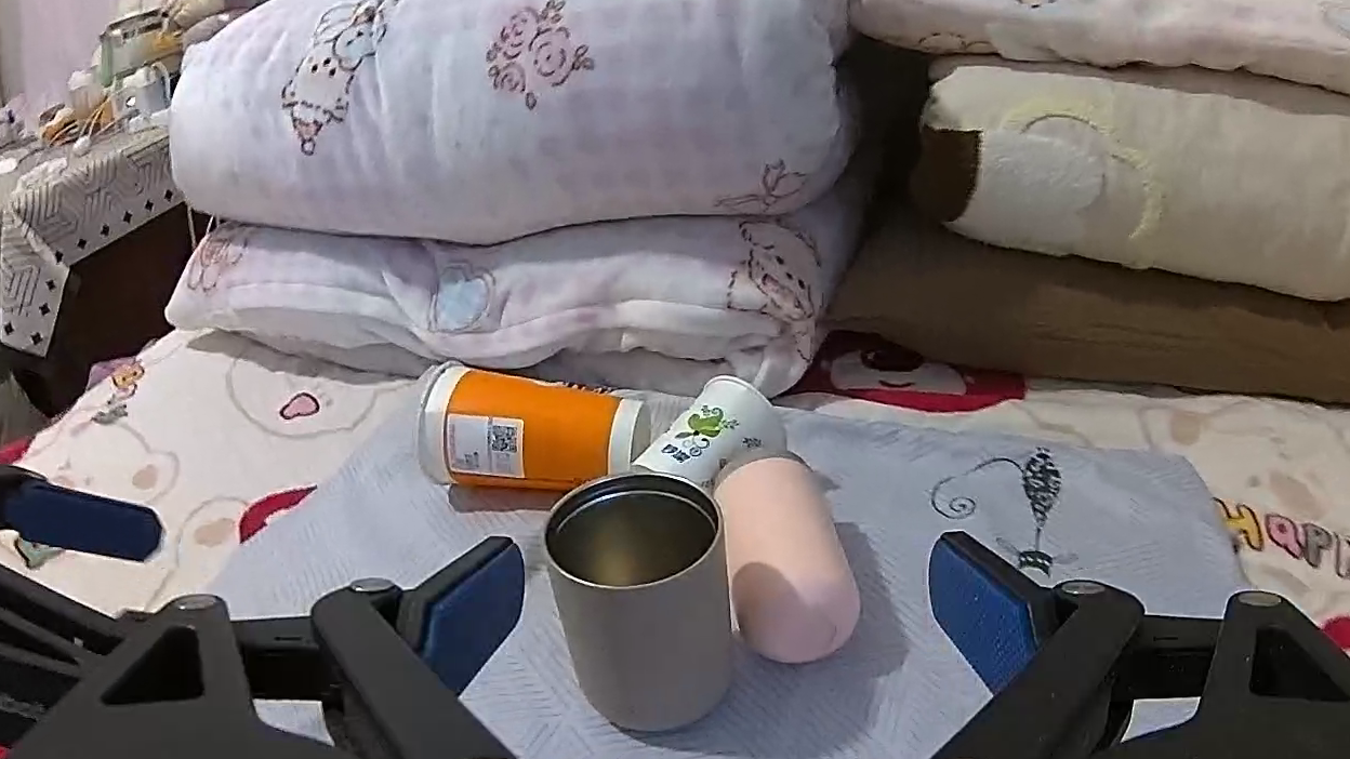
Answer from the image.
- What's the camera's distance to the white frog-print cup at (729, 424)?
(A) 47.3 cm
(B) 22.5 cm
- (A)
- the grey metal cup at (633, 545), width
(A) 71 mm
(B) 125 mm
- (A)
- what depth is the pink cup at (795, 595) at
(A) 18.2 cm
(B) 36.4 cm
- (B)
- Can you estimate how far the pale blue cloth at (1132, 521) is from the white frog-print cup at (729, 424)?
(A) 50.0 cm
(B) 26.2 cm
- (B)
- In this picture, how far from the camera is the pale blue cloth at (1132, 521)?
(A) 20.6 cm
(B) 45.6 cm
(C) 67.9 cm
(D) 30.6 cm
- (B)
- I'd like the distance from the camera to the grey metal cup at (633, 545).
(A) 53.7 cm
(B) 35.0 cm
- (B)
